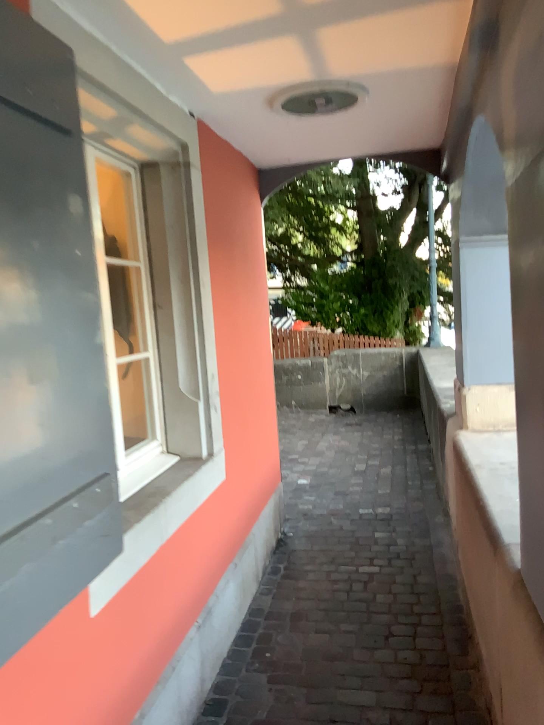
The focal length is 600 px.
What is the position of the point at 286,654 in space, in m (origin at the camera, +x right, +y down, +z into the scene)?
(0.06, 1.19, 2.38)

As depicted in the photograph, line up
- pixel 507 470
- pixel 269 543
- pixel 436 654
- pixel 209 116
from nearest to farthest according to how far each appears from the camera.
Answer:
pixel 507 470 → pixel 436 654 → pixel 209 116 → pixel 269 543

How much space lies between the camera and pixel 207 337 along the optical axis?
2434 mm

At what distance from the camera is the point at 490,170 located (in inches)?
104

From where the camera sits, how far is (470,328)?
3.13 metres

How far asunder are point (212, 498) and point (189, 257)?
39.1 inches

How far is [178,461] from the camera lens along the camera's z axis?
2.28m

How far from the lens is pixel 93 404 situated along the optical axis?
144cm

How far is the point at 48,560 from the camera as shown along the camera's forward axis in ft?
3.94

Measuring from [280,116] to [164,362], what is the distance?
3.92ft

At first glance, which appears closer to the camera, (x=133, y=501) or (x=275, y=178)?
(x=133, y=501)

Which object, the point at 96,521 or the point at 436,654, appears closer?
the point at 96,521

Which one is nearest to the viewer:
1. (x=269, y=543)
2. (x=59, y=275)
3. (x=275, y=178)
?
(x=59, y=275)

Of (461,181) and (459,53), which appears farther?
(461,181)

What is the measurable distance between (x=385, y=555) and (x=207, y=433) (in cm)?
134

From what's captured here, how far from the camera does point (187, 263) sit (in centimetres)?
241

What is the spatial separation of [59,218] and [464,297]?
2.35 meters

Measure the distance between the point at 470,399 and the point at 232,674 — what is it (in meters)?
1.78

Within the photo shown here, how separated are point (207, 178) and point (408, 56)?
104cm

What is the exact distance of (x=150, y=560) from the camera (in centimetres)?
185

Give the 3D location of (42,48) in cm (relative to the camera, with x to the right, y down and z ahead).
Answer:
(-50, -67, 132)

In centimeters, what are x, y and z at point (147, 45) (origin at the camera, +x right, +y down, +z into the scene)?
(-37, -94, 182)

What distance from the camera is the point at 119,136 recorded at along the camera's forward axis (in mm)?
2055
